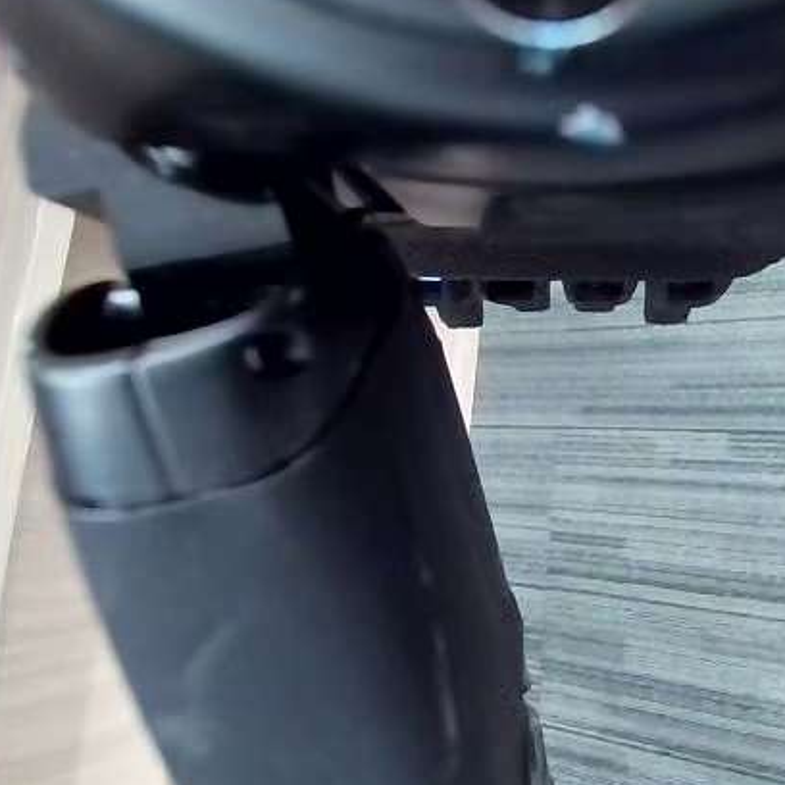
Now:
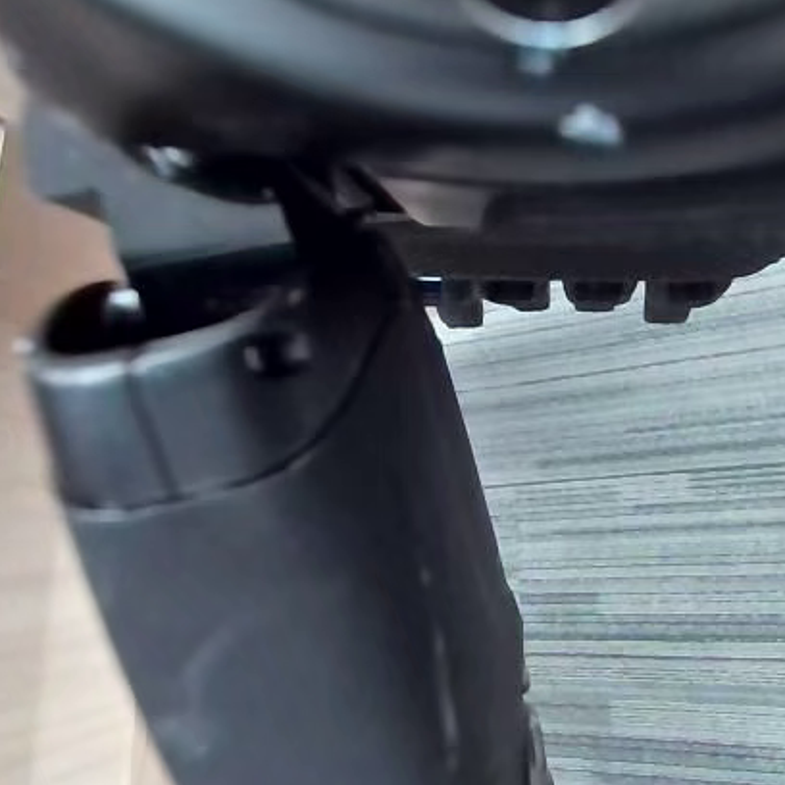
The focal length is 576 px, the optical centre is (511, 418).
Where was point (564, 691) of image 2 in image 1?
[583, 626]
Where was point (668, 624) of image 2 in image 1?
[691, 576]
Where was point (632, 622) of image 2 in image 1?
[654, 569]
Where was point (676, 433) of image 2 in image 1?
[722, 393]
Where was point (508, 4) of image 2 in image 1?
on the gripper
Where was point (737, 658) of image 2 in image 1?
[756, 616]
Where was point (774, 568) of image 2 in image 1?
out of view
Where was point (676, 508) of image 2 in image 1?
[713, 466]
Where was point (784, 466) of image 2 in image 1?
out of view
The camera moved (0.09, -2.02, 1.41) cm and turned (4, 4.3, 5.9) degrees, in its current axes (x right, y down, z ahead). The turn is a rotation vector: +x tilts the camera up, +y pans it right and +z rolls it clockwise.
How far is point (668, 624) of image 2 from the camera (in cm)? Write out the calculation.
Same point in image 1: (691, 576)
Lens distortion: small
With the camera's turn undone = (691, 576) rotated by (-4, -4.3, -5.9) degrees = (665, 599)
Disparity in y = 599 − 624 = -25 px
Pixels from centre = 599 − 418 = 181 px
Depth = (focal length × move down − pixels from centre × move ahead) / disparity = (576 × (-2.02) − 181 × 1.41) / (-25) = (-1163.52 − 255.21) / (-25) = -1418.73 / (-25) = 56.7 cm
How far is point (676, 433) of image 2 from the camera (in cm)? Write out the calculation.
Same point in image 1: (722, 393)
Lens distortion: small
With the camera's turn undone = (722, 393) rotated by (-4, -4.3, -5.9) degrees = (672, 414)
Disparity in y = 414 − 433 = -19 px
Pixels from centre = 414 − 418 = -4 px
Depth = (focal length × move down − pixels from centre × move ahead) / disparity = (576 × (-2.02) − (-4) × 1.41) / (-19) = (-1163.52 − (-5.64)) / (-19) = -1157.88 / (-19) = 60.9 cm
